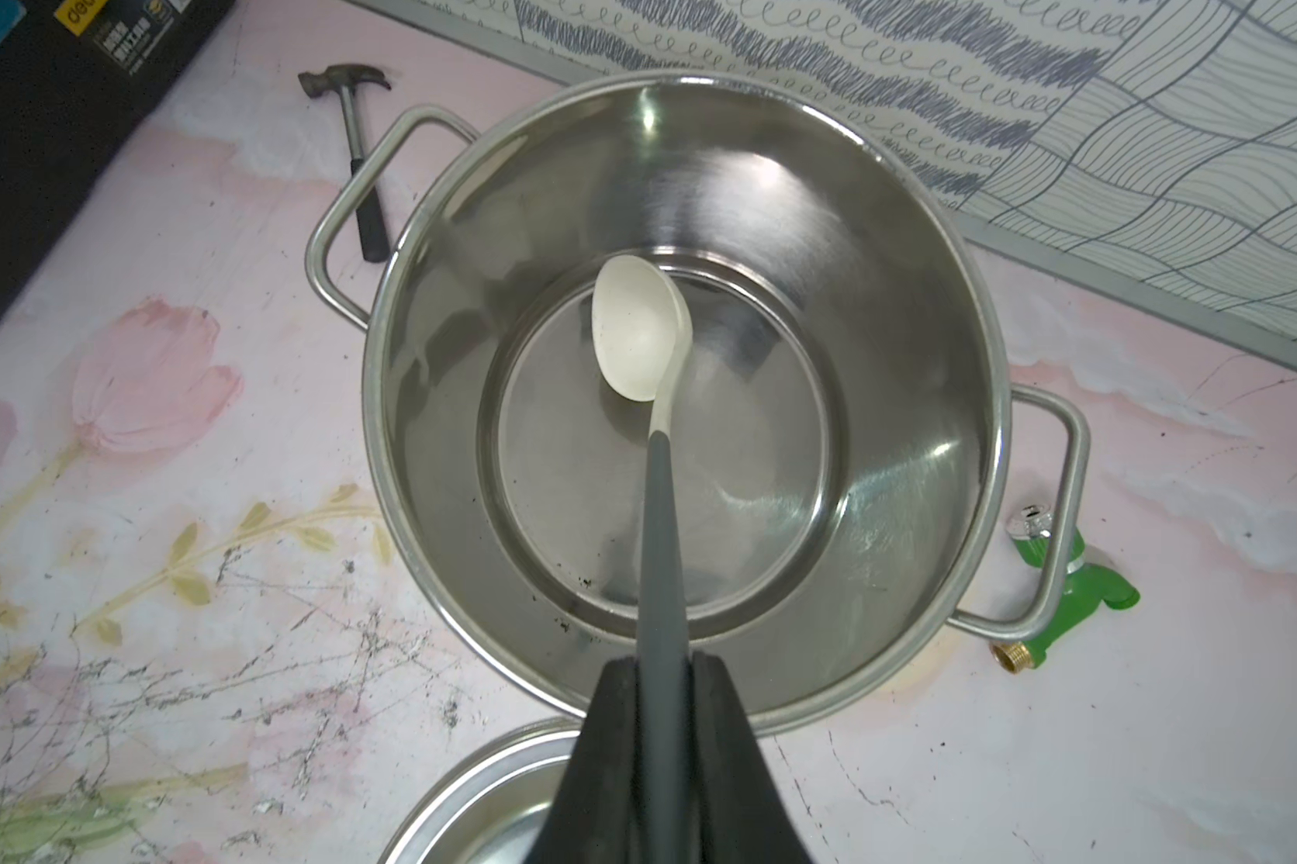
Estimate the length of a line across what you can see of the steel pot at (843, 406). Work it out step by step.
True size ≈ 26.5 cm
Edges: (587, 84), (827, 713)
Size in pixels = sqrt((827 - 587)^2 + (713 - 84)^2) = 673 px
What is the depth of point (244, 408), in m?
0.363
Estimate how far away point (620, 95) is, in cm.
25.0
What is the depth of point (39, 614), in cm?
32.5
